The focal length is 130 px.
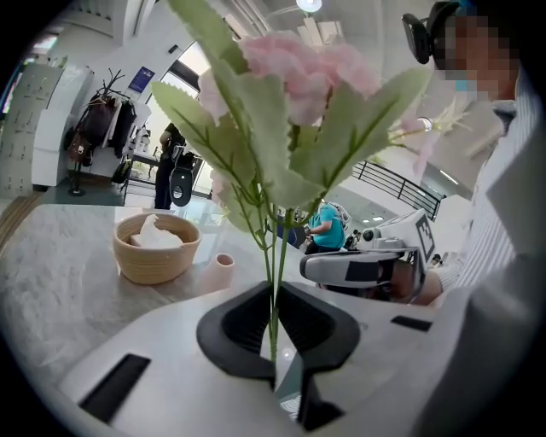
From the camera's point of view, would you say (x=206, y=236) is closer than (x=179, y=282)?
No

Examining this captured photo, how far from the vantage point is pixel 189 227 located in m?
0.343

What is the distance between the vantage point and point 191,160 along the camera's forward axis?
4.615 ft

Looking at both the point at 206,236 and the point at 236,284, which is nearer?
the point at 236,284

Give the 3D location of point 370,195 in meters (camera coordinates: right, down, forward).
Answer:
(3.454, -0.766, 3.863)

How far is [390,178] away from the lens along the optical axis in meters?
3.604

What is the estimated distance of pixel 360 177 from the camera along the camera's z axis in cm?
405.0

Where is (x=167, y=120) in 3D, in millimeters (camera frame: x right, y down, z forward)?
(-2350, -2181, 2000)

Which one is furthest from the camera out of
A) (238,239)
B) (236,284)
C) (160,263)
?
(238,239)

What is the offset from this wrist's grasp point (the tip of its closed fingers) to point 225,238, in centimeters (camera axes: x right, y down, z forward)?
(-22.8, 4.5, 47.3)

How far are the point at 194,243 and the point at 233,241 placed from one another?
13.04 inches

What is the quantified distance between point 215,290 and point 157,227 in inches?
9.46

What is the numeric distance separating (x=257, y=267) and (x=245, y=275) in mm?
83

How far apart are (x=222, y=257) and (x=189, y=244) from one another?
0.092 m

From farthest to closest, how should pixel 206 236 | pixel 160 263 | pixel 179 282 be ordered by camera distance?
pixel 206 236 > pixel 179 282 > pixel 160 263

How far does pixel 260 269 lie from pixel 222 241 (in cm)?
20.5

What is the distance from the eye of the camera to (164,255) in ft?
0.649

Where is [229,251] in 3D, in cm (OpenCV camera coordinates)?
(-17.4, 13.6, 49.5)

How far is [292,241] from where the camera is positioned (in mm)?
1523

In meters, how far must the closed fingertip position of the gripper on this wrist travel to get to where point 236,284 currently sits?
0.297

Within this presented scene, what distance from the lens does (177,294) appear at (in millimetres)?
220

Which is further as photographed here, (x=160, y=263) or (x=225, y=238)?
(x=225, y=238)

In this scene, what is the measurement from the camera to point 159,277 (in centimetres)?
20.4

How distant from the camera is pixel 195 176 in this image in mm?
3284

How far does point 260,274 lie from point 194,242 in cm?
27.3
